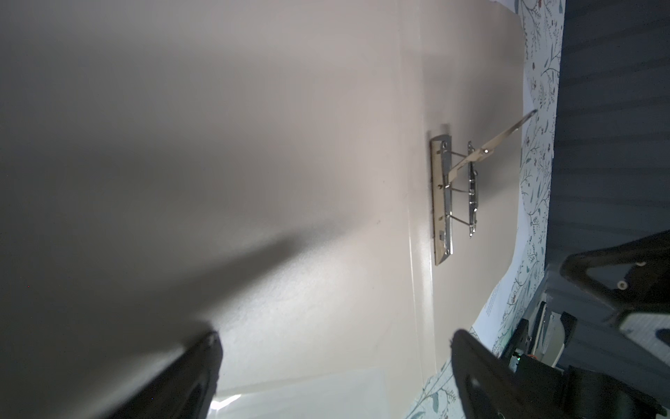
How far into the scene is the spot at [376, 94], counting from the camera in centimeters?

13.4

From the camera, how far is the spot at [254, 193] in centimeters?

9.8

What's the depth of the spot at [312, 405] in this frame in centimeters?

13.1

